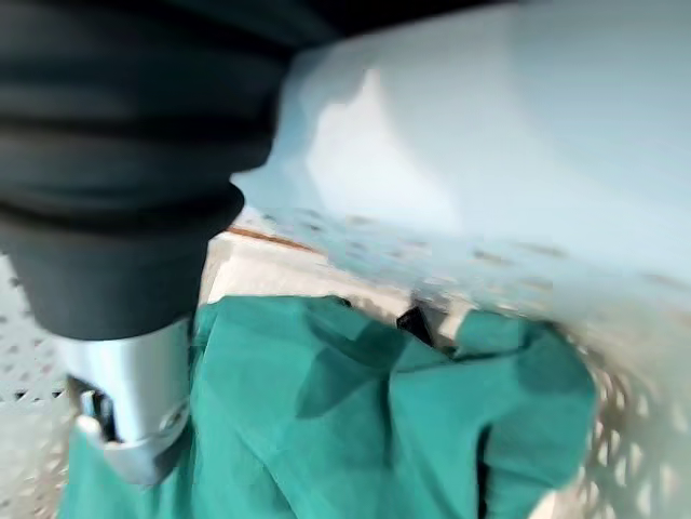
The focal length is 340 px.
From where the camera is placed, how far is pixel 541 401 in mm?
109

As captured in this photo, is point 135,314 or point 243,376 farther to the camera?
point 243,376

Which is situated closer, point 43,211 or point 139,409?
point 43,211

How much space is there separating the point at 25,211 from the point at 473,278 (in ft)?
0.31

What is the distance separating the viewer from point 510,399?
10.9 cm

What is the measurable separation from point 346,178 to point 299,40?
0.04 metres

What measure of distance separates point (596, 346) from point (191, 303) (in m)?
0.11

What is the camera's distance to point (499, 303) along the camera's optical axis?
0.311ft

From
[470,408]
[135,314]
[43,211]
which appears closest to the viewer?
[43,211]

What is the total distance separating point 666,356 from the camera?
2.98 inches

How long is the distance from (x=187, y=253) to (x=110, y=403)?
58 millimetres

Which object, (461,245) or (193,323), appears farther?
(193,323)

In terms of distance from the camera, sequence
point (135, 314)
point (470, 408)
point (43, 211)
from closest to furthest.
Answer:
point (43, 211) < point (135, 314) < point (470, 408)

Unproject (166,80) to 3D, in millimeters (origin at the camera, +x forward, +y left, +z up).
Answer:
(64, 30, 36)

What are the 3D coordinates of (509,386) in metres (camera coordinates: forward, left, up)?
(0.110, -0.058, -0.036)

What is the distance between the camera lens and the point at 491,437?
0.11 meters

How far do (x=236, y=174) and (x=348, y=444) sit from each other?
0.338 feet

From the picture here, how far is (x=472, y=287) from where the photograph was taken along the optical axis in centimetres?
10.0

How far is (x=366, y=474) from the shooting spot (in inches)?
4.70

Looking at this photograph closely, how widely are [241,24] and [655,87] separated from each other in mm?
60

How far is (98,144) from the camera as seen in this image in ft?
0.14

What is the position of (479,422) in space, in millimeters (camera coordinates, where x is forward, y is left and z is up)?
(110, -49, -47)

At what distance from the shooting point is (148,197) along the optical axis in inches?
2.12
